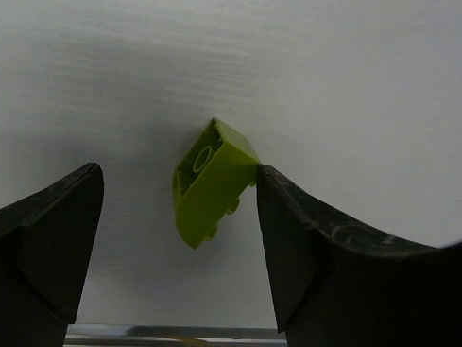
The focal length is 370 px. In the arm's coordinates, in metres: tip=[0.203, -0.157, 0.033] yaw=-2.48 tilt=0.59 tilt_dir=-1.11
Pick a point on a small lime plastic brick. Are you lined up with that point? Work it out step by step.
Small lime plastic brick: at (212, 177)
Where the gripper would land: (172, 149)
Gap right in the image ≈ 0.013 m
Gap up in the image ≈ 0.000 m
Image right, in the arm's axes = (cos(yaw), sin(yaw)) = (cos(-2.48), sin(-2.48)) = (-0.789, -0.614)
Image up, in the arm's axes = (-sin(yaw), cos(yaw)) = (0.614, -0.789)
Move = gap right · image right + gap up · image up = 0.013 · (-0.789, -0.614) + 0.000 · (0.614, -0.789) = (-0.010, -0.008) m
Target = tip + move = (0.203, -0.157) + (-0.010, -0.008) = (0.193, -0.165) m
Length of the move = √((-0.010)² + (-0.008)²) = 0.013 m
Lined up (within 0.02 m)? 0.013 < 0.02, so yes
